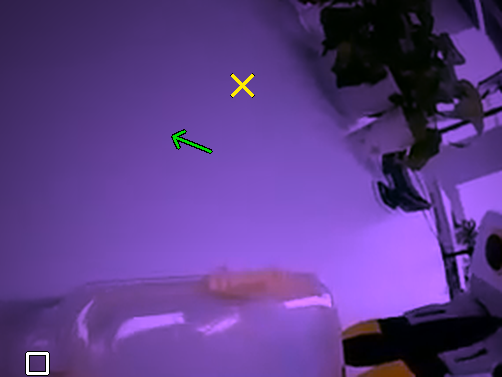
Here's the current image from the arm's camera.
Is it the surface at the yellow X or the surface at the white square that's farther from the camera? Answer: The surface at the yellow X.
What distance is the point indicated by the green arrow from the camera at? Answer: 258 millimeters.
